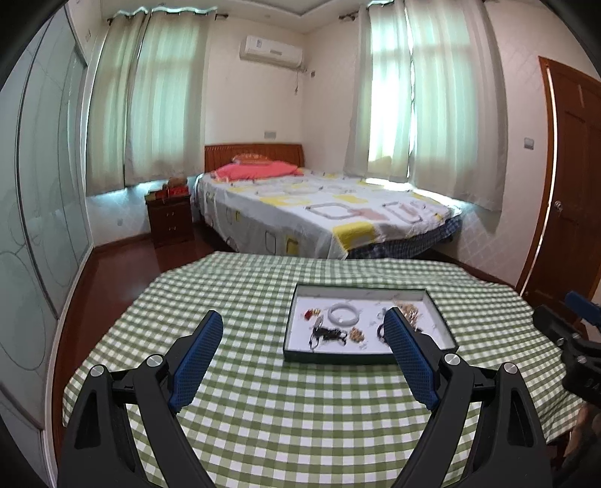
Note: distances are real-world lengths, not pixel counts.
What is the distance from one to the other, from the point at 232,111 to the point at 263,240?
6.757 feet

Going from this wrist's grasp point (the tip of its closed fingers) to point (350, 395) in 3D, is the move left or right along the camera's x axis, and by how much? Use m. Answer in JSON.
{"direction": "right", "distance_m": 0.073}

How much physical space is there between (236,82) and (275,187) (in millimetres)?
1775

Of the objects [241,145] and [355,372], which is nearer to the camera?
[355,372]

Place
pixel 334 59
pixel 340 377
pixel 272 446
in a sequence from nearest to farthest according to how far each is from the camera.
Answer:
pixel 272 446 → pixel 340 377 → pixel 334 59

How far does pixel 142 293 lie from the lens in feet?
1.649

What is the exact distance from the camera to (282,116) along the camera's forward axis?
8.866 ft

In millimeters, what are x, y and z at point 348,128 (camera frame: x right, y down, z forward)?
(505, -1383, 2307)

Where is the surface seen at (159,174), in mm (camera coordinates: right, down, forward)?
(-1500, -803, 1960)

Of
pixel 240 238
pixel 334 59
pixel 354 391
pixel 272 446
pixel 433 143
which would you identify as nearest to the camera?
pixel 272 446

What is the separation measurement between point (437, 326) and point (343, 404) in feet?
0.928

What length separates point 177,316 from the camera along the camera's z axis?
1.476 feet

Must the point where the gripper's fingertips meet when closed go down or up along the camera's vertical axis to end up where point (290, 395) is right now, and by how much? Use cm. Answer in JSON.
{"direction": "down", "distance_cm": 18.6}

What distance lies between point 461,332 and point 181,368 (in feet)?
1.810

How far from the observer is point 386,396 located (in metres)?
0.295

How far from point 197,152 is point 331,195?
163.1 cm

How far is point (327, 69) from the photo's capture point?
2.240 m

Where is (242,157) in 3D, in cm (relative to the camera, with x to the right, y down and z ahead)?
(-66.0, -102.6, 229.8)

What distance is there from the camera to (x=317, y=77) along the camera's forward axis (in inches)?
94.90

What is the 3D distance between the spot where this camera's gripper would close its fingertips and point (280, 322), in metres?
0.354

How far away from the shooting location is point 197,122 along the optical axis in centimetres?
196.6

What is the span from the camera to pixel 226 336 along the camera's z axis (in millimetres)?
415

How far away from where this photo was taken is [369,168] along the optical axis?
211.6 cm

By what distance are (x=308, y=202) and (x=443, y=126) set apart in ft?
4.532

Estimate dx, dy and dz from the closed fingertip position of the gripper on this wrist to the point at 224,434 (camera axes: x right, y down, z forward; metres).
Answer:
(-0.108, 0.218, 0.098)
